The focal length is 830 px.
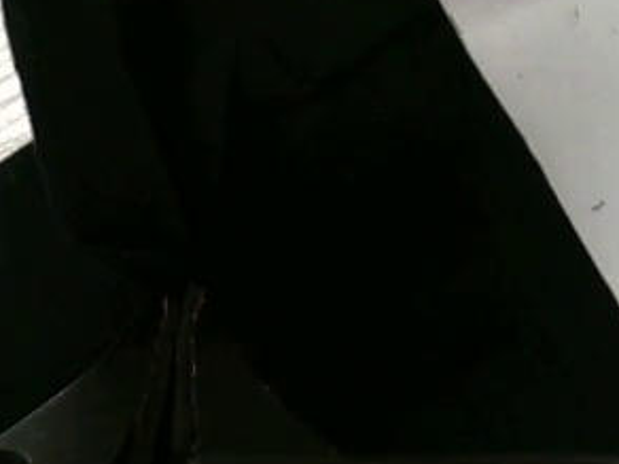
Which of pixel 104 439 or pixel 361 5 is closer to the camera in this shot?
pixel 104 439

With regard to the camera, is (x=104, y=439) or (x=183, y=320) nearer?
(x=104, y=439)

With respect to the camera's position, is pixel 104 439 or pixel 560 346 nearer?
pixel 104 439

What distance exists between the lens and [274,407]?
0.09m

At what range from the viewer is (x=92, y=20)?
0.622ft

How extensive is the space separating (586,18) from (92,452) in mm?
178

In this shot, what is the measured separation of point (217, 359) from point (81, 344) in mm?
108

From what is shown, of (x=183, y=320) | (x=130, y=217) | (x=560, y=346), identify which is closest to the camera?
(x=183, y=320)

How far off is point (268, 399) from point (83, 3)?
0.422 feet

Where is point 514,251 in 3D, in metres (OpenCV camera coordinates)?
(0.051, 0.005, 0.215)

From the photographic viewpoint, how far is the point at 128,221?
196 mm

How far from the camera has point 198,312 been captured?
13.0 centimetres

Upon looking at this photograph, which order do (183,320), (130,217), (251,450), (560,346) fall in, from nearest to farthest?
(251,450), (183,320), (130,217), (560,346)

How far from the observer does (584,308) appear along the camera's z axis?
8.68 inches

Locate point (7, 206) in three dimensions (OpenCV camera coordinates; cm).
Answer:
(-7.6, -0.6, 20.2)

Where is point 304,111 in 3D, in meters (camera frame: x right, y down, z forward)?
(-0.002, -0.029, 0.203)

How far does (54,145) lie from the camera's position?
195mm

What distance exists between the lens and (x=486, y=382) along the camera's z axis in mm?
215

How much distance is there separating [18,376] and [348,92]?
0.11m

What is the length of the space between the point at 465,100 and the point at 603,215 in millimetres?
47

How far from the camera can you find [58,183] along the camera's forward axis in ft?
0.65

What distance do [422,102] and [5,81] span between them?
103mm

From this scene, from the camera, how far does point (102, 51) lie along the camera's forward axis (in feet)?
0.62
